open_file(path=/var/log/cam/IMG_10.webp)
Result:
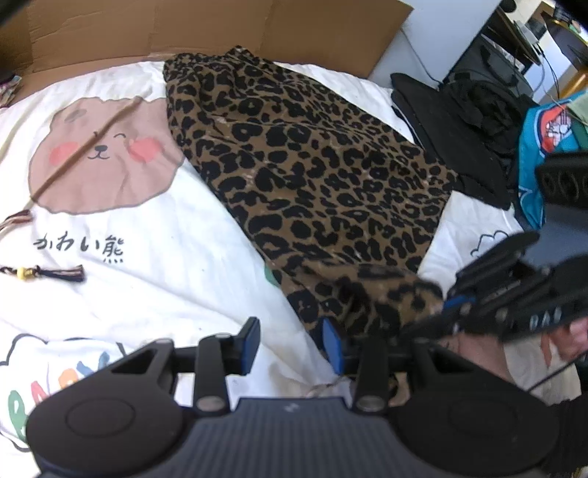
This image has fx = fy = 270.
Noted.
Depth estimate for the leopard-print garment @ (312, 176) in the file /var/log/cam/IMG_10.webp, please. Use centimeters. Its depth is about 27.1 centimetres.
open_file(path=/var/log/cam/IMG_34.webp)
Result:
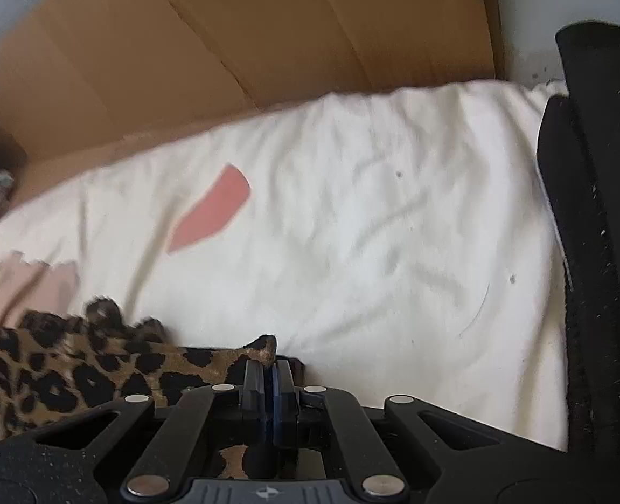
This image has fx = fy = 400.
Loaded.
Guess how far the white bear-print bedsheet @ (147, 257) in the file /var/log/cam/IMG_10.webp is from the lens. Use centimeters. The depth is 20.0 centimetres.
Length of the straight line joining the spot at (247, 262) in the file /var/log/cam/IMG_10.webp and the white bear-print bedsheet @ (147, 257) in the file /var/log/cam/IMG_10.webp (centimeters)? Roughly 8.5 centimetres in a straight line.
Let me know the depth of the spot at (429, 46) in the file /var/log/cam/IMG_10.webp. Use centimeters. Estimated at 38.2 centimetres.
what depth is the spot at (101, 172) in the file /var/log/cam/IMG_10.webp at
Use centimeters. Looks like 21.5 centimetres.
